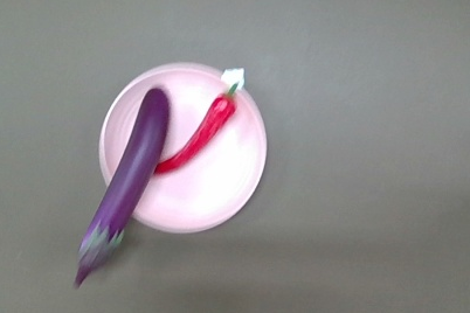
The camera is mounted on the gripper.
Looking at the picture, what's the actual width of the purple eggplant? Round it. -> About 0.04 m
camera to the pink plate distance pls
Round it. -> About 0.56 m
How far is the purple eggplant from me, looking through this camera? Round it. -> About 0.51 m
